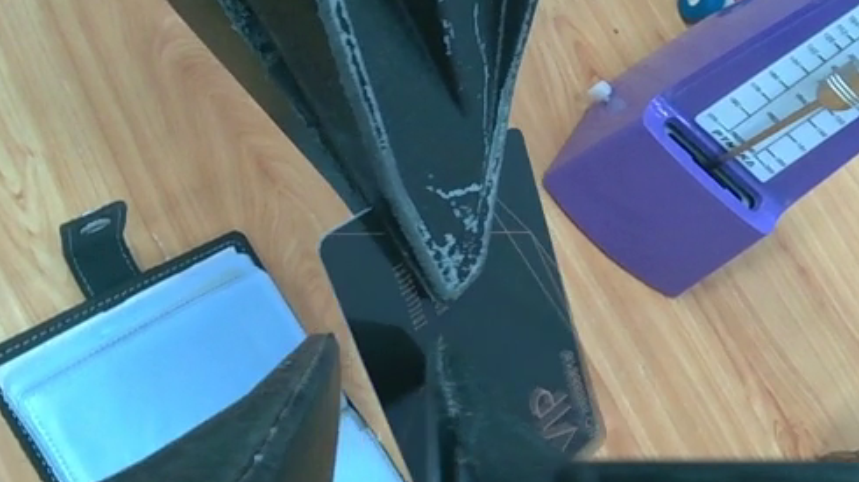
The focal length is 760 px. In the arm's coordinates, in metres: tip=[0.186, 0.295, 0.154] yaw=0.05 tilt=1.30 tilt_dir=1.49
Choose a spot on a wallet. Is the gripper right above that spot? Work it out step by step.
Wallet: at (149, 358)
Going straight down, the gripper lands at: (379, 356)
Error right in the picture ~ -0.035 m
Error up in the picture ~ 0.031 m
Picture right, in the arm's axes = (cos(yaw), sin(yaw)) = (cos(0.05), sin(0.05)) = (0.999, 0.050)
Picture up, in the arm's axes = (-sin(yaw), cos(yaw)) = (-0.050, 0.999)
Move = error right * picture right + error up * picture up = -0.035 * (0.999, 0.050) + 0.031 * (-0.050, 0.999) = (-0.037, 0.029) m
Goal = tip + move = (0.186, 0.295) + (-0.037, 0.029) = (0.149, 0.324) m
Distance to move = sqrt((-0.037)**2 + 0.029**2) = 0.047 m
Lined up (within 0.02 m)? 0.047 >= 0.02, so no
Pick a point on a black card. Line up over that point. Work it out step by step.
Black card: at (526, 332)
Going straight down, the gripper lands at: (379, 356)
Error right in the picture ~ 0.032 m
Error up in the picture ~ 0.008 m
Picture right, in the arm's axes = (cos(yaw), sin(yaw)) = (cos(0.05), sin(0.05)) = (0.999, 0.050)
Picture up, in the arm's axes = (-sin(yaw), cos(yaw)) = (-0.050, 0.999)
Move = error right * picture right + error up * picture up = 0.032 * (0.999, 0.050) + 0.008 * (-0.050, 0.999) = (0.032, 0.010) m
Goal = tip + move = (0.186, 0.295) + (0.032, 0.010) = (0.218, 0.305) m
Distance to move = sqrt(0.032**2 + 0.010**2) = 0.034 m
Already lined up (within 0.02 m)? 0.034 >= 0.02, so no
